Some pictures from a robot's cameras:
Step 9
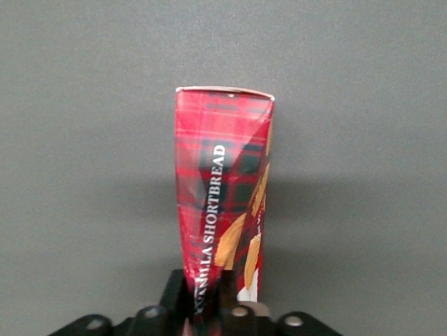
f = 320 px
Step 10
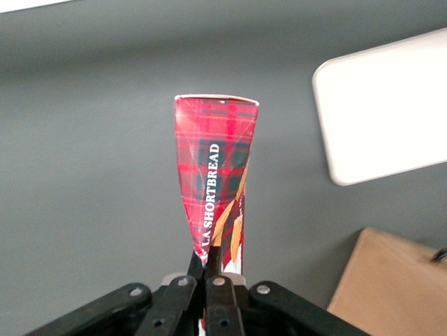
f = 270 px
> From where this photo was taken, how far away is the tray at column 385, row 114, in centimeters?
57.1 cm
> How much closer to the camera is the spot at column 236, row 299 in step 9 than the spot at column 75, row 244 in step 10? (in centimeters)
51.9 cm
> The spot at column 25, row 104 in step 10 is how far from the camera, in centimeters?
58.5 cm
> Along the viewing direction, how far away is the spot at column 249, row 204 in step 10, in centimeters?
61.7 cm
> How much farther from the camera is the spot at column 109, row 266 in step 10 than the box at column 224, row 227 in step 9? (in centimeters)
52.2 cm
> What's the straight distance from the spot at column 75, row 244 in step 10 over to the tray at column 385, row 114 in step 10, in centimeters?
76.0 cm
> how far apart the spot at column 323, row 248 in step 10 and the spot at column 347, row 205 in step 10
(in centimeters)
11.4 cm
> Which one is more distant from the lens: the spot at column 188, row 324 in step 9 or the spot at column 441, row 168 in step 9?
the spot at column 441, row 168 in step 9
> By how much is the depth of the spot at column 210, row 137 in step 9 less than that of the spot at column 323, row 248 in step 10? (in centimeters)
50.4 cm
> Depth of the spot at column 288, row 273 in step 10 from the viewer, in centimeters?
64.8 cm
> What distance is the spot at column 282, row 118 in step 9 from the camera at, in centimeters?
23.5 cm
